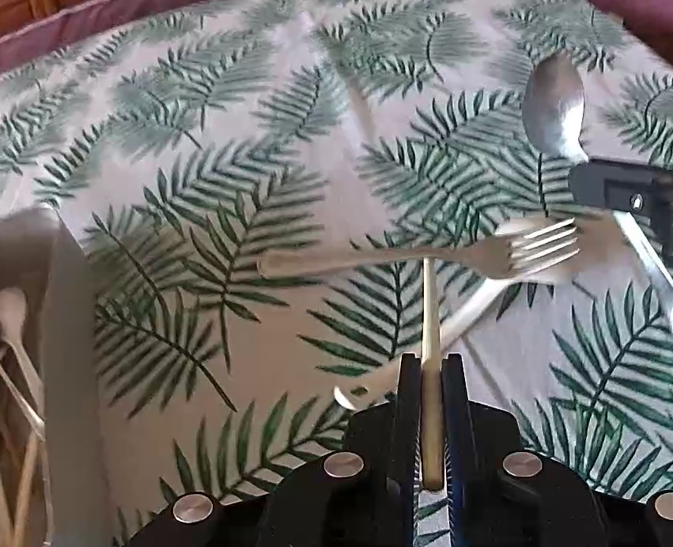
Straight-line distance, the point at <423, 193> to the grey oblong holder located at <68, 383>? I need it in inches. Reply in plain English. -> Between the point at <423, 193> and the grey oblong holder located at <68, 383>, the distance is 9.4 inches.
How far back from the lens is the grey oblong holder located at <68, 383>? I need it in inches. Reply in plain English. -> In this image, the depth of the grey oblong holder located at <68, 383> is roughly 8.4 inches.
What's the camera depth reading for the metal spoon located at <558, 113>? I need it in inches. Reply in plain English. -> The distance from the camera to the metal spoon located at <558, 113> comes out to 7.3 inches.
